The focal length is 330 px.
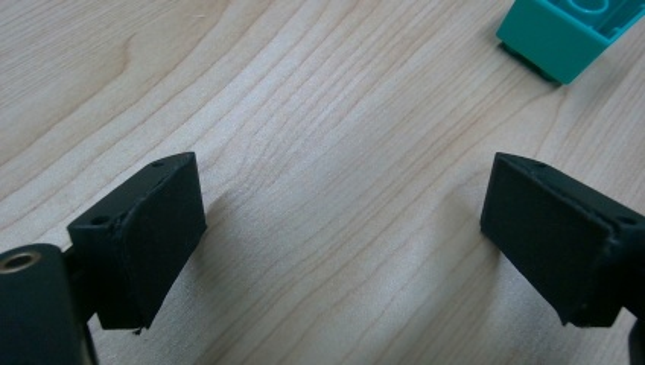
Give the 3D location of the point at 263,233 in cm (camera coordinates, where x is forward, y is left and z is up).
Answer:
(9.9, 1.8, -1.5)

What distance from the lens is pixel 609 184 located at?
10.6 centimetres

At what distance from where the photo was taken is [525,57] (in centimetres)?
11.8

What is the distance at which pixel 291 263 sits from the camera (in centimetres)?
9.5

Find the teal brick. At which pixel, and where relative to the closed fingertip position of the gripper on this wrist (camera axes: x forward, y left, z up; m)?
(568, 35), offset (-0.004, -0.073, 0.042)

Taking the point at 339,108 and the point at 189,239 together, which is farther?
the point at 339,108

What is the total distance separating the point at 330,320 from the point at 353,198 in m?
0.036

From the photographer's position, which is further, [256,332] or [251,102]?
[251,102]

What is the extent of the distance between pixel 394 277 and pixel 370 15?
101 millimetres

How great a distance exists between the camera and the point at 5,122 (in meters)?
0.111

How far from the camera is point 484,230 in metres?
0.098

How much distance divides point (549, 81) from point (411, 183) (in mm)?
69

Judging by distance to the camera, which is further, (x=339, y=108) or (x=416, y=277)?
(x=339, y=108)

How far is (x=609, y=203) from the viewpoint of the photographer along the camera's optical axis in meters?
0.058

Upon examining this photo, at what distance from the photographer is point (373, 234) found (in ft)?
0.325

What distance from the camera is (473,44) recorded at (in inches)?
5.02

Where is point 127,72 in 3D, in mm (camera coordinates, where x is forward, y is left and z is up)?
(120, 72, 40)

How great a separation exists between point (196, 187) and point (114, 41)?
3.34 inches
